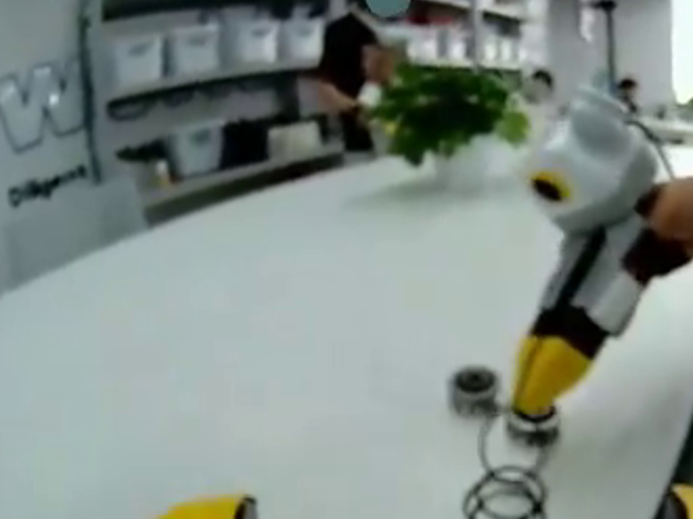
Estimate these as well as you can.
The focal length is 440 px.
Order the spot at pixel (130,300) and the spot at pixel (118,49) by distance to the camera: which is closest?
a. the spot at pixel (130,300) b. the spot at pixel (118,49)
a
What's the camera depth reading for the spot at pixel (103,386)?
a. 42.8 centimeters b. 63.3 centimeters
a
Compute the depth of the spot at pixel (143,331) in camera coordinates.
a. 36.1 centimeters b. 120.1 centimeters c. 53.8 centimeters d. 80.4 centimeters
c
Not the pixel distance, the real one: how far is the spot at pixel (472,308) from the spot at pixel (103,386)?
a. 83.0 centimeters b. 41.9 centimeters
b
Can you see whether the spot at pixel (635,344) or the spot at pixel (472,308) is farther from the camera?
a. the spot at pixel (472,308) b. the spot at pixel (635,344)
a
Give me the range from the camera to the spot at pixel (432,256).
a. 8.3 centimeters b. 16.2 centimeters c. 31.7 centimeters d. 61.9 centimeters
d
